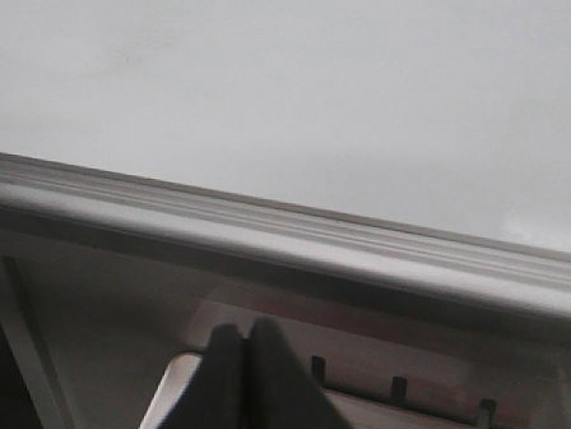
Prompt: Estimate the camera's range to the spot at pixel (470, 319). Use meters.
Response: Maybe 0.188 meters.

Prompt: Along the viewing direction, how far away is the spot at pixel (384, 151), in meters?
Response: 0.194 meters.

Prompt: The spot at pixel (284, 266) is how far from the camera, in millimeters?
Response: I'd estimate 201 millimeters.

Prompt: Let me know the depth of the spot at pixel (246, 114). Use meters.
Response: Maybe 0.205 meters.

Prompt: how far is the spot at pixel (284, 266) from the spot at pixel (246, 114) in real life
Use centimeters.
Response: Somewhere around 5.2 centimeters.

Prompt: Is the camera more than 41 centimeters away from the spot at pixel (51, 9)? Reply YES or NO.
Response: NO

